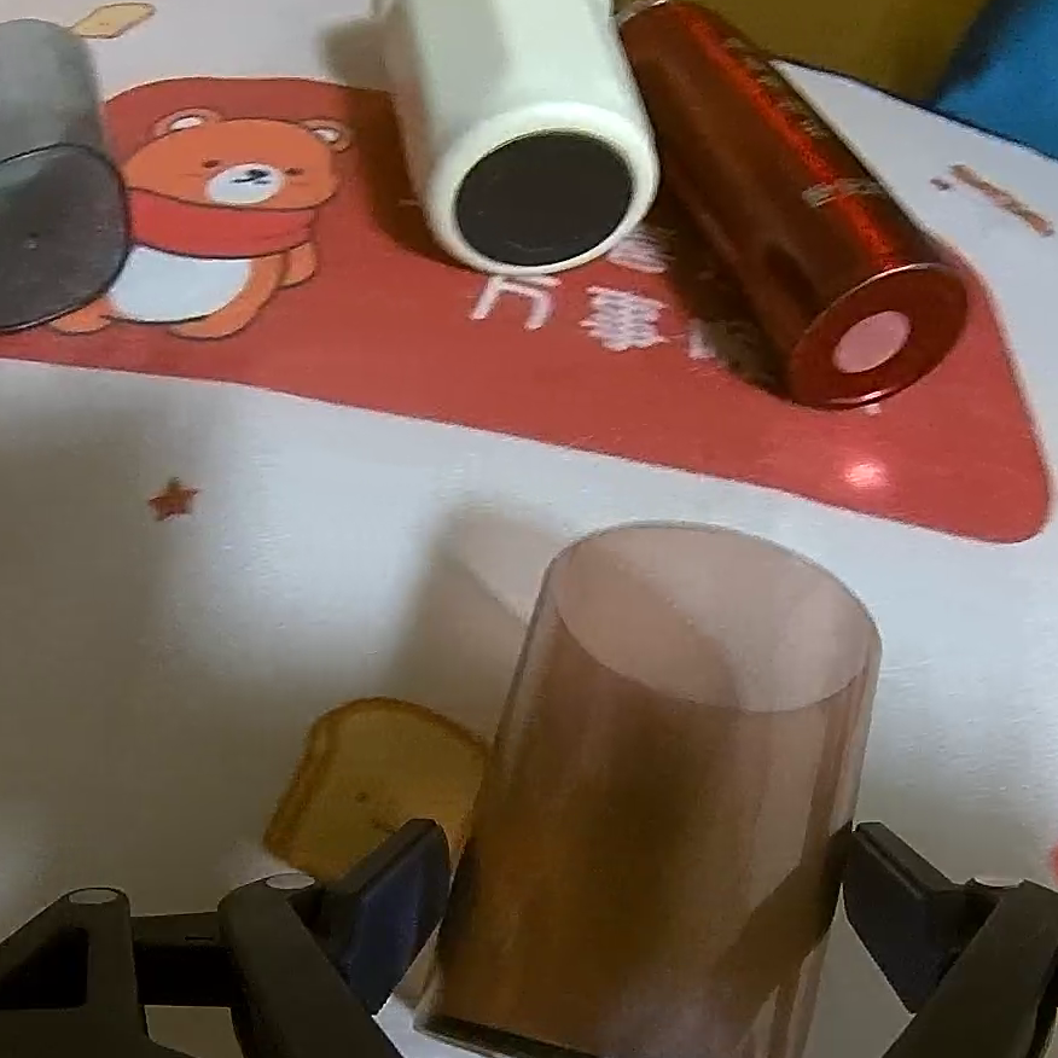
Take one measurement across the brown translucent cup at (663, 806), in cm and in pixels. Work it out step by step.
Physical size ≈ 5.0 cm
Endpoints: (491, 765), (828, 846)
Size in the image = √((828 - 491)² + (846 - 765)²) = 347 px
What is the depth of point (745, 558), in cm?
14.3
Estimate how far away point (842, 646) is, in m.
0.14
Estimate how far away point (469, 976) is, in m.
0.11
